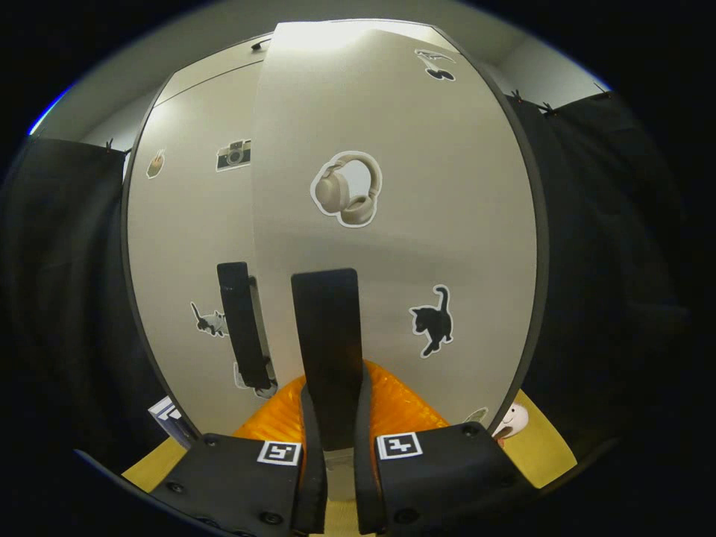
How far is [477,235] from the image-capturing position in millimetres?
160

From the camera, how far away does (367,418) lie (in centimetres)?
7.9

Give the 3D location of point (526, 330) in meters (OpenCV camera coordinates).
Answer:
(0.158, 0.062, 0.174)

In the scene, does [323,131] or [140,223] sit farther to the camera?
[140,223]

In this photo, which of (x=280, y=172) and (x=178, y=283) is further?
(x=178, y=283)

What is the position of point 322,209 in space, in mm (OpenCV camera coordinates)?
(-22, -42, 144)

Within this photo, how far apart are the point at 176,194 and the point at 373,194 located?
193mm

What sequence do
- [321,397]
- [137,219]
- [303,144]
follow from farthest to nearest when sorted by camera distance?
1. [137,219]
2. [303,144]
3. [321,397]

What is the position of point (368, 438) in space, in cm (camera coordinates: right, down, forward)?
(0.6, 6.9, 6.5)

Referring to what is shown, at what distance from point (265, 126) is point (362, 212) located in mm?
103

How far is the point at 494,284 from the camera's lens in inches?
6.58

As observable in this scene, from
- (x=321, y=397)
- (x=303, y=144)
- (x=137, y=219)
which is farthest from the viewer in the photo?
(x=137, y=219)

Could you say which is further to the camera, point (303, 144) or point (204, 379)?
point (204, 379)

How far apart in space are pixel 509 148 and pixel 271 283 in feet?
0.748

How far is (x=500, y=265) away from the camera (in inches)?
6.50

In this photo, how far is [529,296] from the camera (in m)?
0.170

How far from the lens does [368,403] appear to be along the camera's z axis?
3.59 inches

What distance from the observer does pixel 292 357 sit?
145 mm

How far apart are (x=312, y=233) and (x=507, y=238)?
149 millimetres

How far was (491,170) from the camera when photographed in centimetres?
15.3

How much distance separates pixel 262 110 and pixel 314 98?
0.041m

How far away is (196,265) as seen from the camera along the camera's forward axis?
7.25 inches

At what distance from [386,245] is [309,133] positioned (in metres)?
0.102
